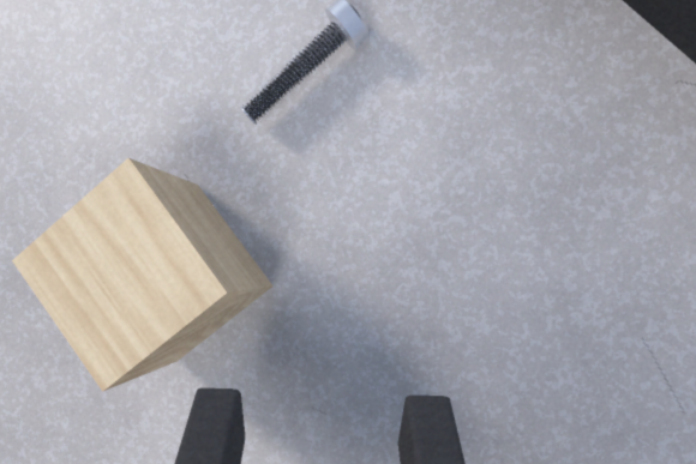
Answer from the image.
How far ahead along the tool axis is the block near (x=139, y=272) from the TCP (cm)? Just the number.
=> 1.2
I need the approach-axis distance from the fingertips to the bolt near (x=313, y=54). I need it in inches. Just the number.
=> 2.3
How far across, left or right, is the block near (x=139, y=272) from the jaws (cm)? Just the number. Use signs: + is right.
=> -3.7
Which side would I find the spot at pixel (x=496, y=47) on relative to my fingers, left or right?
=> right
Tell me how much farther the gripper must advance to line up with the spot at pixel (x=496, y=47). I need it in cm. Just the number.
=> 6.1
